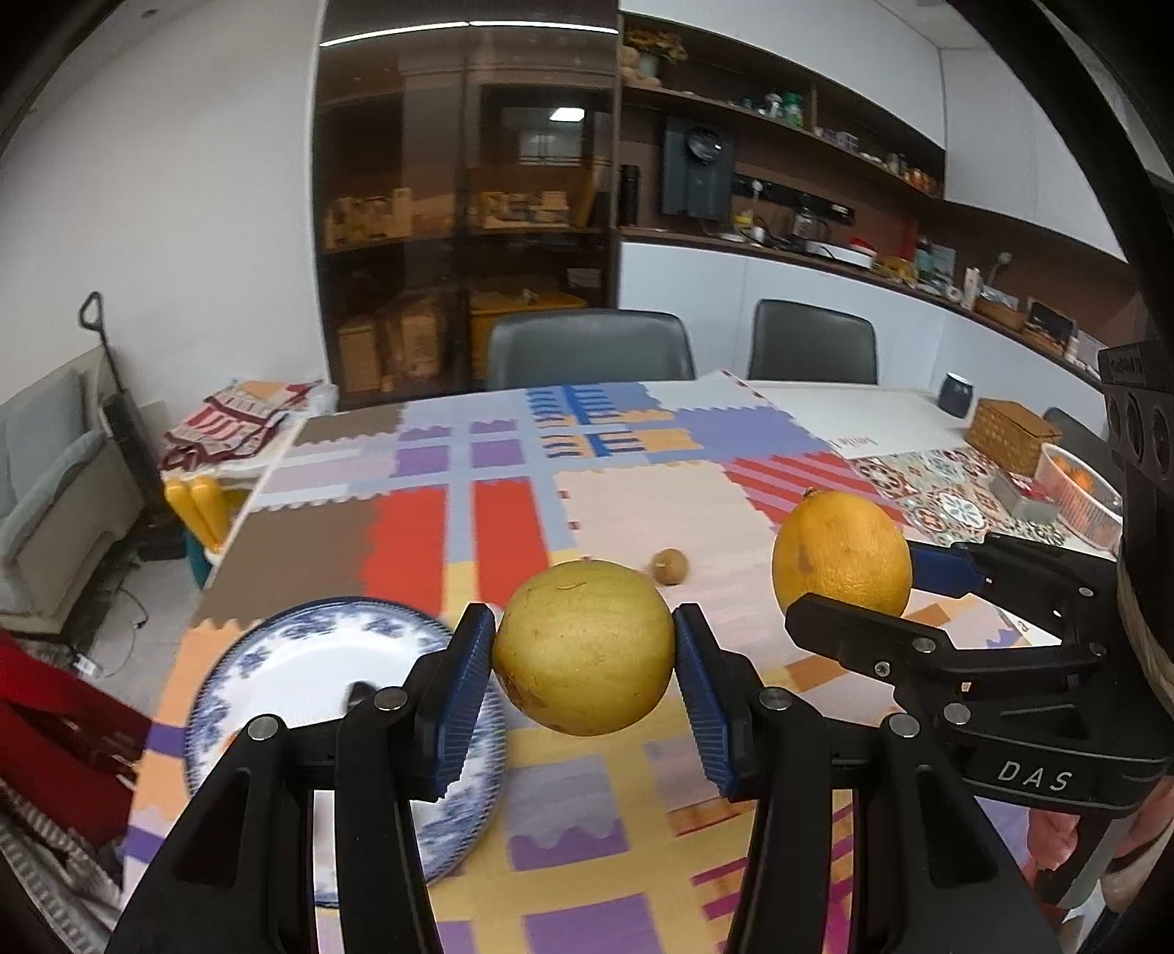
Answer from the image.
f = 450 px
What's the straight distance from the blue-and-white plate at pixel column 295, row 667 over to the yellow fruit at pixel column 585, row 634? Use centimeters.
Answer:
~26.9 centimeters
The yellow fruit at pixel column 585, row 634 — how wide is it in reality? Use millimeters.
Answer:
~44 millimeters
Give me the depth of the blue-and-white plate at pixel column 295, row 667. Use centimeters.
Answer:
~25.4 centimeters
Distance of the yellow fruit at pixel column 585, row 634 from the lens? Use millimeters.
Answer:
~99 millimeters
